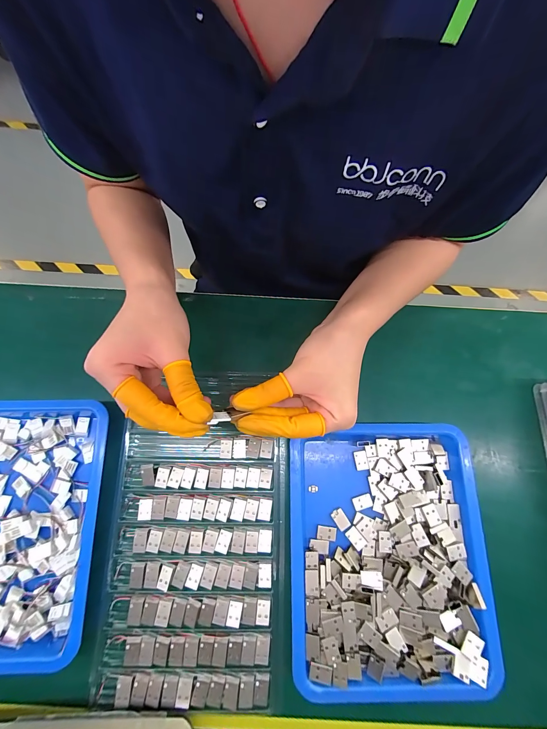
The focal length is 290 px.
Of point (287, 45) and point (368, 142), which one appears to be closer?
point (287, 45)

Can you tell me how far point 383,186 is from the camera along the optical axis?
0.685 ft

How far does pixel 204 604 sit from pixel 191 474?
0.11 metres

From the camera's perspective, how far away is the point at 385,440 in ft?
0.95

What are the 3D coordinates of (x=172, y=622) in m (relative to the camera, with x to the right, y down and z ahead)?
(-0.089, 0.227, 0.252)

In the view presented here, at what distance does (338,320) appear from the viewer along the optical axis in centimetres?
22.6

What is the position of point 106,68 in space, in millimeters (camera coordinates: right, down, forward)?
(-113, -201, 193)

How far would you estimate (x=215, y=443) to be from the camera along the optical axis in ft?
0.96

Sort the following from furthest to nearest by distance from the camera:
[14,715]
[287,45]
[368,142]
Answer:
[14,715]
[368,142]
[287,45]

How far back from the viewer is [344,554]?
266 mm

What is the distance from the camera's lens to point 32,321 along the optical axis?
1.084 feet

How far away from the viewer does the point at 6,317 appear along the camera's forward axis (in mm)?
328

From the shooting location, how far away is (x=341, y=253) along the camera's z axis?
0.29 metres

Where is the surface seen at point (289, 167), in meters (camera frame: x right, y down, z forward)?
(0.011, -0.140, 0.202)

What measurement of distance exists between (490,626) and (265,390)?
0.28 meters

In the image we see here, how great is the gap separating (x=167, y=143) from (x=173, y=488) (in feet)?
0.97

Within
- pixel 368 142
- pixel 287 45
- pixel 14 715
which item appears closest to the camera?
pixel 287 45

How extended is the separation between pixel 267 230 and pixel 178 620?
1.169 ft

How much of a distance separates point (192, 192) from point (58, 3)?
4.64 inches

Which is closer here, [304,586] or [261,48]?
[261,48]

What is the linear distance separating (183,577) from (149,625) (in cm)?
4.6

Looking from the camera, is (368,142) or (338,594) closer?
(368,142)

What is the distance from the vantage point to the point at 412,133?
0.17 meters
